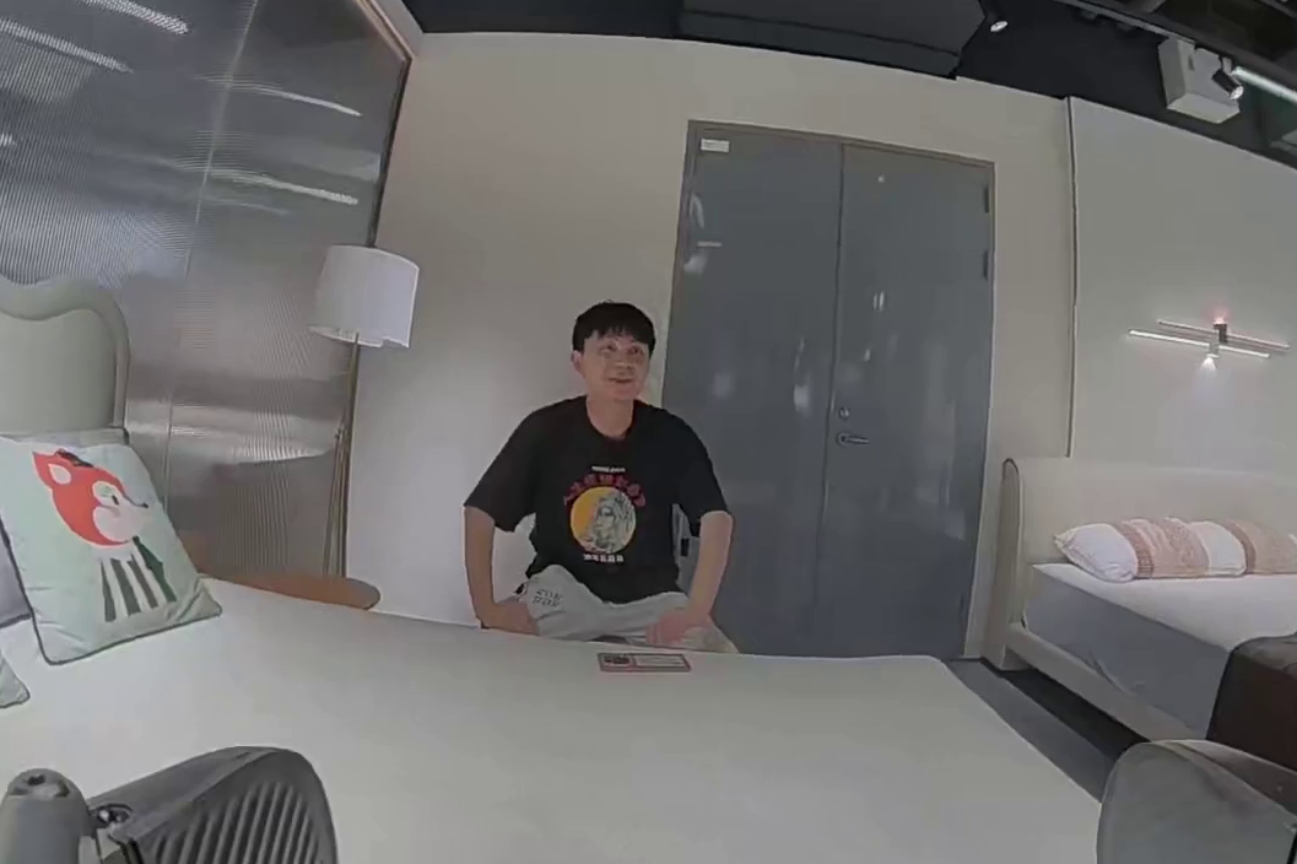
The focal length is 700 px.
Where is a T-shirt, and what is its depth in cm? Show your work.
Location: (605, 497)
Edge pixels: (511, 436), (672, 537)
Apparent span = sqrt((672 - 511)^2 + (537 - 436)^2) = 190 px
Physical span ≈ 46.7 cm
Distance = focal length * physical span / apparent span = 700 * 46.7 / 190 = 172.1 cm
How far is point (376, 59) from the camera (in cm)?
257.7
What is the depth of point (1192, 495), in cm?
280.4
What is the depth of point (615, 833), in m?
0.644
